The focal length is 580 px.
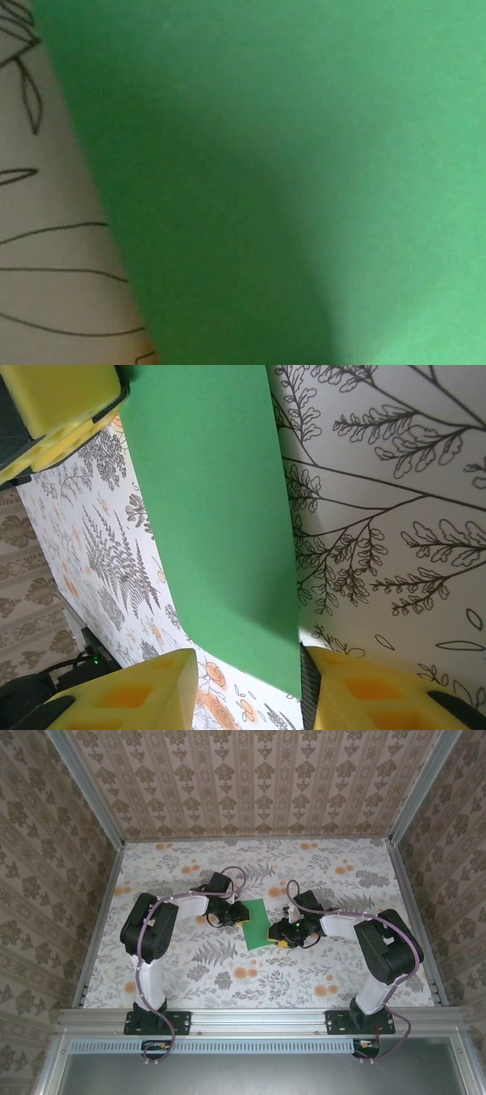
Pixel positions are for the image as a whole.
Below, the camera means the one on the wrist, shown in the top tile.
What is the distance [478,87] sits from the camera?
0.313 feet

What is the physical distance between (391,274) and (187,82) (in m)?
0.049

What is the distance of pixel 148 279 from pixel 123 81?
24 millimetres

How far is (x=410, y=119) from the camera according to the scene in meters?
0.089

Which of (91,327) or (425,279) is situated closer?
(91,327)

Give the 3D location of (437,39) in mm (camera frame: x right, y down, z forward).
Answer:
(30, -22, 88)

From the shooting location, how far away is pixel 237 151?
0.076 m

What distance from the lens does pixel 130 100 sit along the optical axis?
6.7 cm

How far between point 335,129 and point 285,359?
3.6cm

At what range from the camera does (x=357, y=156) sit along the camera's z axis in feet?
0.282

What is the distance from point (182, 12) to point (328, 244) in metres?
0.040

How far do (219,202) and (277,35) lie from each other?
2.3 centimetres

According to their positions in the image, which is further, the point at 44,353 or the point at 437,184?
the point at 437,184

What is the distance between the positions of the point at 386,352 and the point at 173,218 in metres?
0.050

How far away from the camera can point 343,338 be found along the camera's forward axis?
9.4 cm

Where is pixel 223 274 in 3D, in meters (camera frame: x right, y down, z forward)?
(-0.002, 0.012, 0.079)

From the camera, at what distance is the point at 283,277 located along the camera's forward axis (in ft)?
0.277

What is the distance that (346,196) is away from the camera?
87mm

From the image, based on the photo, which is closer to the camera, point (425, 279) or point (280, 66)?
point (280, 66)

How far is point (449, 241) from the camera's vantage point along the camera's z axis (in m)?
0.102

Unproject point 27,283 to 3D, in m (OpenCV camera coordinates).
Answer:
(-0.023, 0.011, 0.067)
